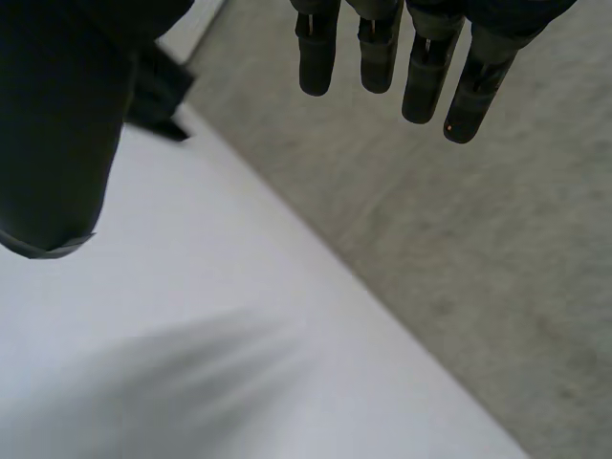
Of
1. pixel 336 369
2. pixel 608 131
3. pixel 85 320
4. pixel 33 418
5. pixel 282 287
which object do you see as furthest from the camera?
pixel 608 131

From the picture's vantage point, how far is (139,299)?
283 millimetres

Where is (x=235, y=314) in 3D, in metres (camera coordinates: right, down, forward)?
(-0.062, 0.081, 0.350)

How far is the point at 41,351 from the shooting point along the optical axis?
20.6cm

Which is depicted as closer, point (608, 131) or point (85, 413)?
point (85, 413)

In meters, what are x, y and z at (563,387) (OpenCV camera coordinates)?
(0.380, 0.235, 0.543)

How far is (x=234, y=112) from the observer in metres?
0.833

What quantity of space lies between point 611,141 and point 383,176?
1.077ft

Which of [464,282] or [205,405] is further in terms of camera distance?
[464,282]

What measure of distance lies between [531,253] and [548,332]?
0.386 ft

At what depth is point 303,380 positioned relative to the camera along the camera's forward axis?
1.108ft

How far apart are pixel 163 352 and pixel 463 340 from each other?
1.662 feet

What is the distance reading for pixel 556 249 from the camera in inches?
21.77

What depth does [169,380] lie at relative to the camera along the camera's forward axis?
9.71 inches

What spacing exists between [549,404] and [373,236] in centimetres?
36.4

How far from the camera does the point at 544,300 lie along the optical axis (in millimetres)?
558

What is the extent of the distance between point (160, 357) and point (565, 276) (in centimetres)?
56.3

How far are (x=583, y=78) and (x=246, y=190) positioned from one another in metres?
0.542

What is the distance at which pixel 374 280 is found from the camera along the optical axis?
67.7 cm

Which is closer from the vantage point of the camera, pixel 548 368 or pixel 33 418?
pixel 33 418

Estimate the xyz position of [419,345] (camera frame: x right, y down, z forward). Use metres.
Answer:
(0.193, 0.197, 0.622)

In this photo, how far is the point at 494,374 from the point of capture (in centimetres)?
58.5

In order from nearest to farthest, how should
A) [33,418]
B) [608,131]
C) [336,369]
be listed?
[33,418], [336,369], [608,131]
